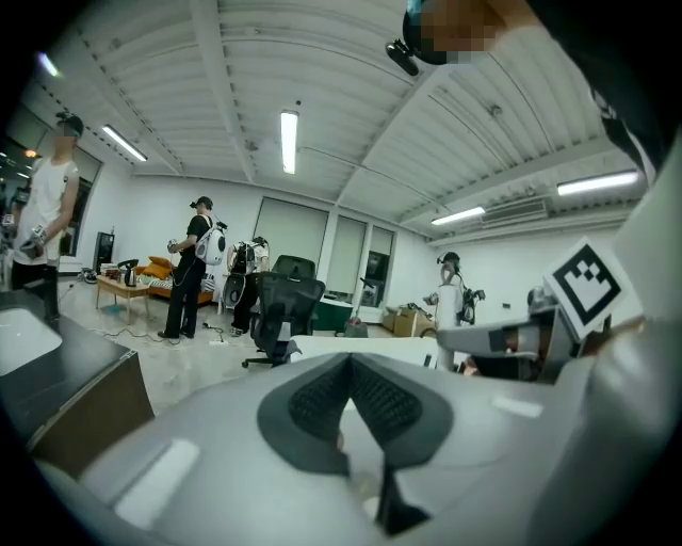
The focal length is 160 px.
How far back from the lens is the point at (293, 309)? Use feet.
Answer:
About 4.0 feet
is the point at (217, 288) further away than 3.8 feet from cam
Answer:
Yes
Need the farther of the point at (299, 177) and the point at (421, 262) from the camera.
Answer:
The point at (421, 262)
